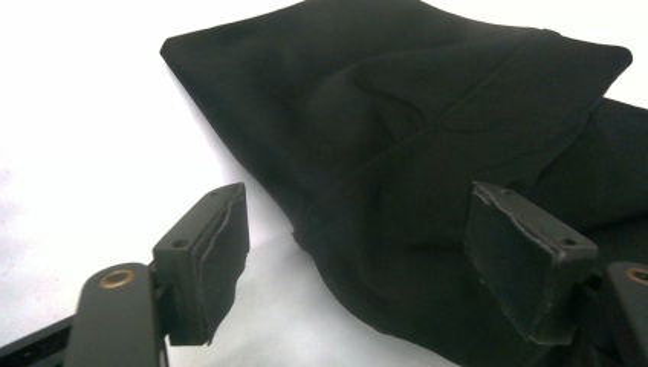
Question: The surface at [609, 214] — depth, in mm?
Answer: The camera is 165 millimeters from the surface at [609, 214].

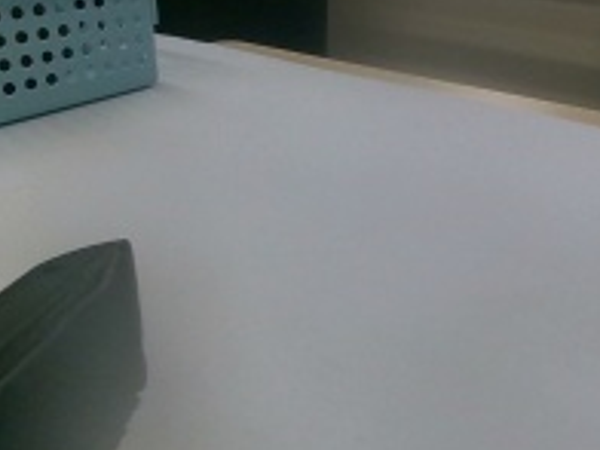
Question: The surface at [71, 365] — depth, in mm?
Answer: The camera is 77 millimeters from the surface at [71, 365].

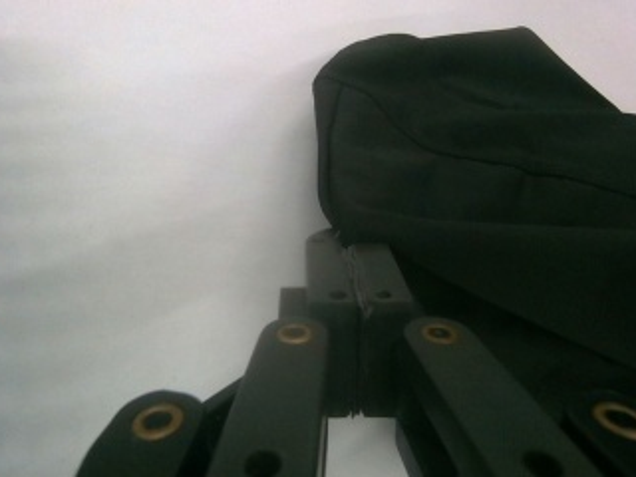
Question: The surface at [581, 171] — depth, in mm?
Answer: The camera is 194 millimeters from the surface at [581, 171].

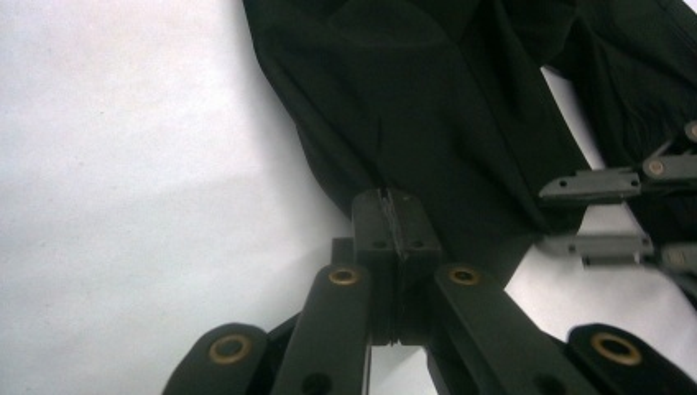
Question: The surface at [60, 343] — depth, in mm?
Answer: The camera is 95 millimeters from the surface at [60, 343].

